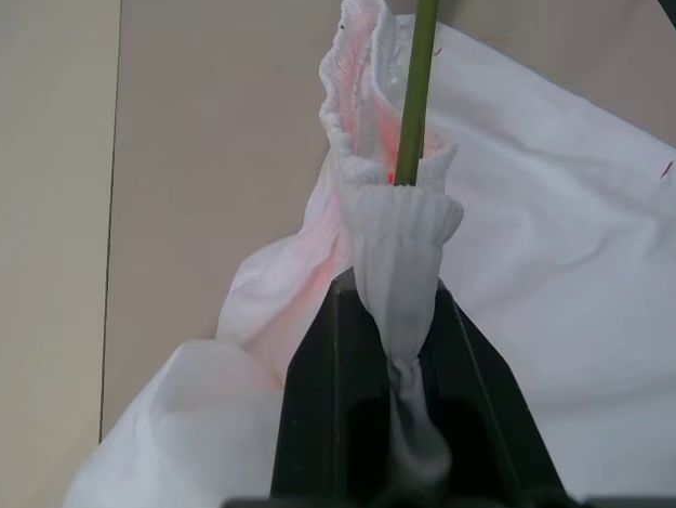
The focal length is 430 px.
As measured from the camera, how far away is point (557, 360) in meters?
0.201

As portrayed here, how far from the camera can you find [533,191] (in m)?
0.227

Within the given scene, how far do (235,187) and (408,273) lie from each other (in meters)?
0.219

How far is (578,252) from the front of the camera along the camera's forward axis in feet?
0.699

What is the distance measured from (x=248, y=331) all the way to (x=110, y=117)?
0.246m

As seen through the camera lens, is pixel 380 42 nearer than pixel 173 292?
Yes

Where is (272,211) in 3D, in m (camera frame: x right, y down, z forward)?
(-0.039, -0.025, 0.255)

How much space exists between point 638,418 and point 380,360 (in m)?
0.186

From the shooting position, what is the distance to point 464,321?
0.068 m

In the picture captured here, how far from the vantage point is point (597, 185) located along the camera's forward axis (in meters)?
0.219

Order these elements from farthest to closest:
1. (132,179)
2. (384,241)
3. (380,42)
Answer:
(132,179) > (380,42) > (384,241)

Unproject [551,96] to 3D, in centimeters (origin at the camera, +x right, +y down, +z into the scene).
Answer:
(12.0, -8.8, 23.9)

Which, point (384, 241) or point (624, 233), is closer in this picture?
point (384, 241)

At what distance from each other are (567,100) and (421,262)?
0.224m

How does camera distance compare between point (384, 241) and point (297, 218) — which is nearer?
point (384, 241)

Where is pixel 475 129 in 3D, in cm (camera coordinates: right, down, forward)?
(8.0, -7.2, 24.8)

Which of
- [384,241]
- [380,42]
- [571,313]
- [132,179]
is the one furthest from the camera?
[132,179]

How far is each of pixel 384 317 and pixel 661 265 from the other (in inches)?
7.90

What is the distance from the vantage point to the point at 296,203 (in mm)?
255

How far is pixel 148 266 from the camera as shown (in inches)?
10.36

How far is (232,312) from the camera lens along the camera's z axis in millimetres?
213

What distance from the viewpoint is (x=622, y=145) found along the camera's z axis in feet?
0.720

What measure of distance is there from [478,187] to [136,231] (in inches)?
8.41
